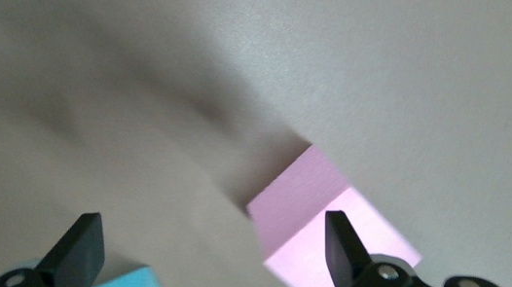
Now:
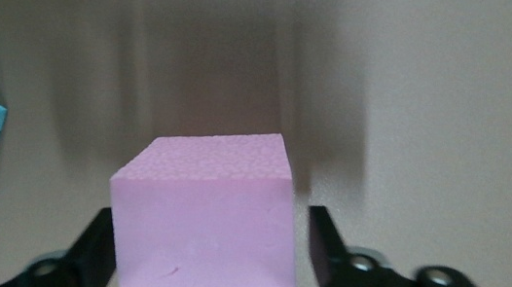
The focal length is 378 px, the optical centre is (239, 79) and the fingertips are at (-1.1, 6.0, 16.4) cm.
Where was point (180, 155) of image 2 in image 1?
[277, 212]
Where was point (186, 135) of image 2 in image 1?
[261, 189]
